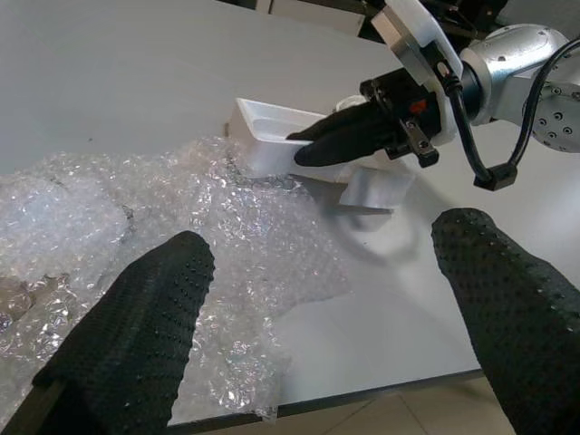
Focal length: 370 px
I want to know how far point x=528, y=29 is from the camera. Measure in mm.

approx. 275 mm

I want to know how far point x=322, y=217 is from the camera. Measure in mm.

approx. 281 mm

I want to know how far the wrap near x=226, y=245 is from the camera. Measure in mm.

approx. 220 mm

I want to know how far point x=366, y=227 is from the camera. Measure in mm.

approx. 290 mm

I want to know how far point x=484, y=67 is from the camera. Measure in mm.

approx. 260 mm

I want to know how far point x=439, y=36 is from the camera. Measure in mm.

approx. 223 mm

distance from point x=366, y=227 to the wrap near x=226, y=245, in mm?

approx. 121 mm

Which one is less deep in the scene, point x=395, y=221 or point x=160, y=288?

point x=160, y=288

